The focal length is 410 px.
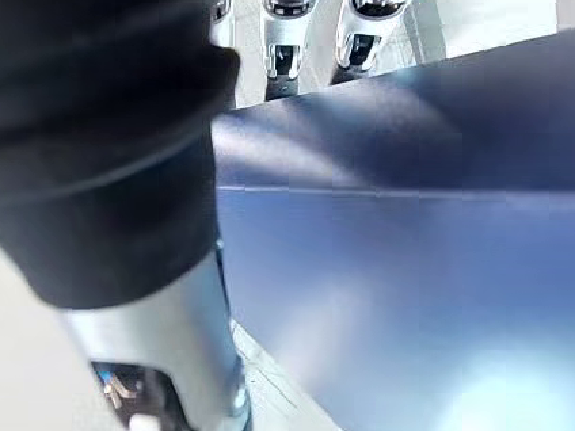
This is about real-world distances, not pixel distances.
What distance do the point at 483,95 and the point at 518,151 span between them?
1.9 centimetres

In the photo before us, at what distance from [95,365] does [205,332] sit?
0.020 m

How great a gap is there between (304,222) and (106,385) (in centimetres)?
5.9

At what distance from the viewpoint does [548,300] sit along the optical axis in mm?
85

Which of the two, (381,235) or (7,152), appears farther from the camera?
(381,235)

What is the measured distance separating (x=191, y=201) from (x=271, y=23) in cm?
11.9

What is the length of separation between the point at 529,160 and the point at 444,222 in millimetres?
17

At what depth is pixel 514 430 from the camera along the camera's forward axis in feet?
0.452

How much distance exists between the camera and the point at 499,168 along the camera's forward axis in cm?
7.7

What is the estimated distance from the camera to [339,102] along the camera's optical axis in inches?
4.71

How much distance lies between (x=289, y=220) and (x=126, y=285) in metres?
0.055

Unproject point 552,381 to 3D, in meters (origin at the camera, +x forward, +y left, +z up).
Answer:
(0.106, -0.062, -0.039)

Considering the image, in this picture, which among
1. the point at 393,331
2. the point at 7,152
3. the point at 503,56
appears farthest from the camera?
the point at 393,331

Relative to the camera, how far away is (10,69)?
0.042m

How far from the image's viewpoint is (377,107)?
0.351ft

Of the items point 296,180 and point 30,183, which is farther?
point 296,180

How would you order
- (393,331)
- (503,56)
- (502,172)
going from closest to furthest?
(502,172)
(503,56)
(393,331)

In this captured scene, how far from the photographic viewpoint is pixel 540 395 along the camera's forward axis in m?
0.114

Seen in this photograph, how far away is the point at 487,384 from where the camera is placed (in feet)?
0.393

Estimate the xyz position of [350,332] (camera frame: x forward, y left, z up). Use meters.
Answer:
(0.129, -0.019, -0.036)

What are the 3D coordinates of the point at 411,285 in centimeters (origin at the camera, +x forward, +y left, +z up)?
(10.5, -3.0, -1.7)

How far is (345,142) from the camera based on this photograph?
3.96 inches

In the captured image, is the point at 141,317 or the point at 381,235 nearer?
the point at 141,317
